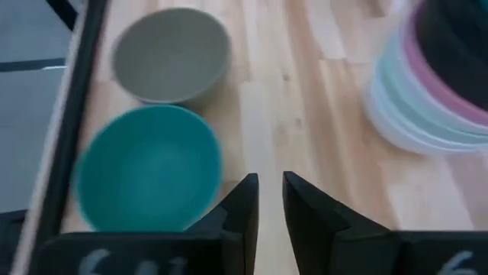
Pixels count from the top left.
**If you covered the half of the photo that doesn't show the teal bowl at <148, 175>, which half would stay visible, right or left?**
Left.

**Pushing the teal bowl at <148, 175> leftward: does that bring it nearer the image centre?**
No.

